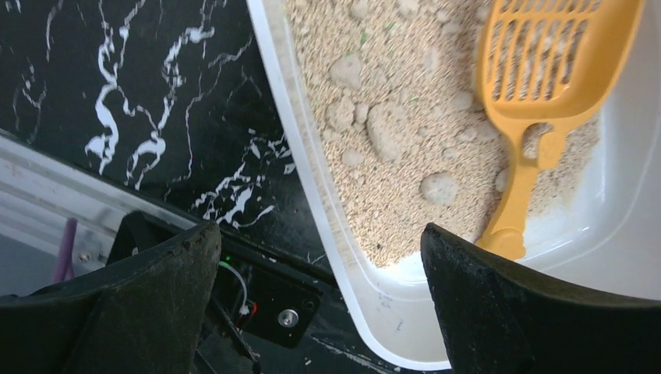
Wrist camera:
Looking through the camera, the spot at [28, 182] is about 296 mm away.
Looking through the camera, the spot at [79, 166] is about 292 mm away.
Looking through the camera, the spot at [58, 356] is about 61 mm away.
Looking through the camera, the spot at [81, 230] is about 308 mm away.
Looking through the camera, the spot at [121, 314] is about 77 mm away.
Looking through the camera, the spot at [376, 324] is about 265 mm away.
